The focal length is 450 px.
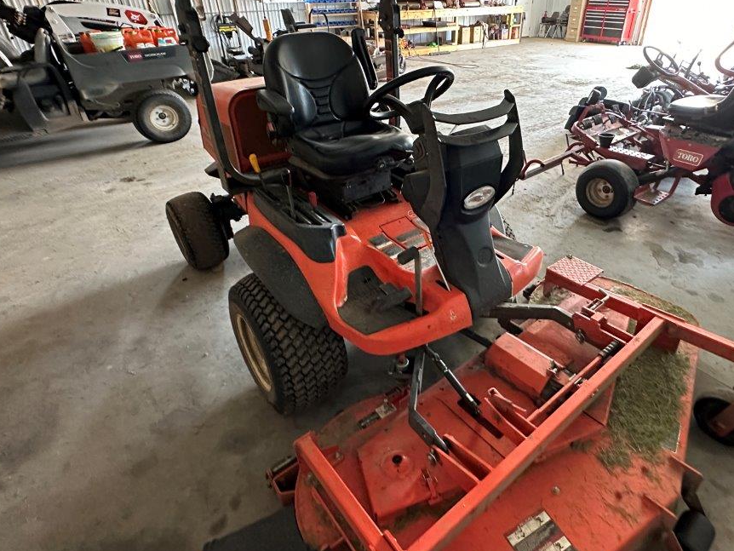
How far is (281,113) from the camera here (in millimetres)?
2209

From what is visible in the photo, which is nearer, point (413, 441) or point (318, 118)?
point (413, 441)

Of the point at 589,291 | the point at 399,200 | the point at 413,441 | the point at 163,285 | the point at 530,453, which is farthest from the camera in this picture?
the point at 163,285

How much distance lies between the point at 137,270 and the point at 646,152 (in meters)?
4.31

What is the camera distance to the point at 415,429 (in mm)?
1539

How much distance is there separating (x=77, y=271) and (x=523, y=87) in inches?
292

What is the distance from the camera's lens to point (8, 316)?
122 inches

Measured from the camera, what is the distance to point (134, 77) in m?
5.47

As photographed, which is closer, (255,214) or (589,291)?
(589,291)

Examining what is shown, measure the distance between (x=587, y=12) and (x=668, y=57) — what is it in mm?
10517

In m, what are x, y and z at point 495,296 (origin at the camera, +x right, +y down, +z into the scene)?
(0.52, 0.08, 1.74)

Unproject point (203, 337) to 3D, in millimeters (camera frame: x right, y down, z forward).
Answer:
(-898, 336, 2758)

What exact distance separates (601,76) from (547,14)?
27.1 ft

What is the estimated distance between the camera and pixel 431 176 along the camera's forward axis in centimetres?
149

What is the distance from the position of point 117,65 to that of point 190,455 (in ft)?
16.4

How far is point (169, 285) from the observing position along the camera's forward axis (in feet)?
10.6

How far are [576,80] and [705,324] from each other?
739cm

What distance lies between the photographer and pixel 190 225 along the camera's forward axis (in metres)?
3.07

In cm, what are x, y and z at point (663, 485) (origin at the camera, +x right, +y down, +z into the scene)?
(100, 70, 145)

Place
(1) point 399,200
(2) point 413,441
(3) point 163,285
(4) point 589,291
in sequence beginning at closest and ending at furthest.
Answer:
(2) point 413,441 < (4) point 589,291 < (1) point 399,200 < (3) point 163,285

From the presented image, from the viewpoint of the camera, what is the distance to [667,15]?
12.5 m

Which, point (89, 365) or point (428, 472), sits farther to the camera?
point (89, 365)

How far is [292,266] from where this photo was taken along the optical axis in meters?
2.00
